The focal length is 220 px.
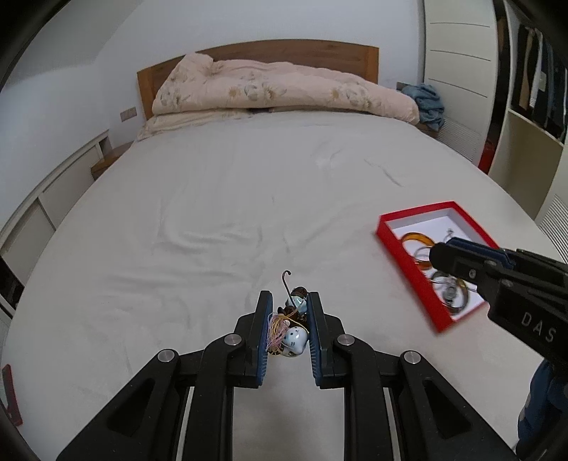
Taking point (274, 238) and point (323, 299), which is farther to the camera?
point (274, 238)

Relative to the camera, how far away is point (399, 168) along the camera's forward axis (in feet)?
1.784

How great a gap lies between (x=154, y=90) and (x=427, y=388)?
1889 millimetres

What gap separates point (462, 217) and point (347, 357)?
0.432 meters

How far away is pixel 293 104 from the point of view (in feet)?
3.391

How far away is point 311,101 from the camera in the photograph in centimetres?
101.6

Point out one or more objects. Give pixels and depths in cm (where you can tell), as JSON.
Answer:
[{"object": "beaded bracelet", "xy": [290, 330]}, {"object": "wardrobe", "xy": [458, 71]}, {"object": "folded floral duvet", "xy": [277, 90], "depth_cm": 96.1}, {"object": "wooden headboard", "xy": [256, 53]}, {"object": "white bed sheet", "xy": [227, 199], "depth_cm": 44.5}]

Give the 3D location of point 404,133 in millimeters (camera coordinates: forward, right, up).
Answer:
(843, 547, 510)

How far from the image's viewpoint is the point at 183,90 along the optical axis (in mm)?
943

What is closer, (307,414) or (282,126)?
(307,414)

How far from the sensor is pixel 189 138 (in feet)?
2.759

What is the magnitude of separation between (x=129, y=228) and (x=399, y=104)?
1.423 meters

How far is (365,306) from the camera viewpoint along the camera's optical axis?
26.0 centimetres

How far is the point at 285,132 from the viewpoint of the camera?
781 mm

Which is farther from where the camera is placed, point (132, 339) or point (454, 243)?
point (132, 339)

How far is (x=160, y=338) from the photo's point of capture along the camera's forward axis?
228 millimetres

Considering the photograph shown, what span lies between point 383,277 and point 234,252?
22.7 cm

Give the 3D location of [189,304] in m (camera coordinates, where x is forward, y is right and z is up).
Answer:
(0.268, -0.137, -0.086)
